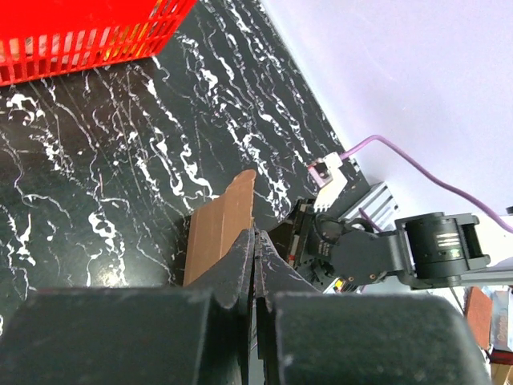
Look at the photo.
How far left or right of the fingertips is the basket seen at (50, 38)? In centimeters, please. Left 24.6 cm
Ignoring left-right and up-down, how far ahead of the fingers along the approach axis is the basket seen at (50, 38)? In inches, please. 11.7 in
